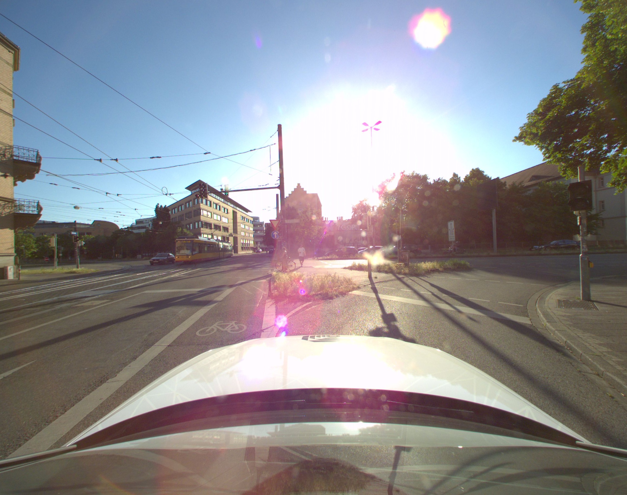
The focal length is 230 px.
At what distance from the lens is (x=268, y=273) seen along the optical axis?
48.8 feet

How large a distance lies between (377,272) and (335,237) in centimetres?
3908

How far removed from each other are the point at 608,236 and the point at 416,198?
1268 inches

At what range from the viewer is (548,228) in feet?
112

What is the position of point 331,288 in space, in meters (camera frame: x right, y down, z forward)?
(0.46, 1.46, 8.22)

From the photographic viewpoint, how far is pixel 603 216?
132 ft

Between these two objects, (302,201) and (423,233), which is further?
(302,201)

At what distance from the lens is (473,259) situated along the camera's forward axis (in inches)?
778

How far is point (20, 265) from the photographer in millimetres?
14532

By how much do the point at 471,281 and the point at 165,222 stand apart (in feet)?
247

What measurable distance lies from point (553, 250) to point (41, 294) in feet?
120

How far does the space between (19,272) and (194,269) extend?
9447mm

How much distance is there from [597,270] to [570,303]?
1038 cm

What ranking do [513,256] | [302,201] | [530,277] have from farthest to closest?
[302,201] → [513,256] → [530,277]

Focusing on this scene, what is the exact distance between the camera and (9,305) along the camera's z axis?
7132mm

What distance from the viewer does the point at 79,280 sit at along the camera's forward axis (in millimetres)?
13585

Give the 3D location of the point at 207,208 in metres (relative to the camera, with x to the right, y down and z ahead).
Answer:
(-33.80, -11.19, 71.54)

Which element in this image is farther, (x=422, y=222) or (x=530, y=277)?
(x=422, y=222)

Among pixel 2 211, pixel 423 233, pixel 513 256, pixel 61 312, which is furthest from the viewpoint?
pixel 423 233

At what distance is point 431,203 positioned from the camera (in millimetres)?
49424

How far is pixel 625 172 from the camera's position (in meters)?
8.47

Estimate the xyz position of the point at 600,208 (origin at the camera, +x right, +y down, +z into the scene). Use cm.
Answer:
(4896, -640, 4069)

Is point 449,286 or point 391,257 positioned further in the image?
point 391,257
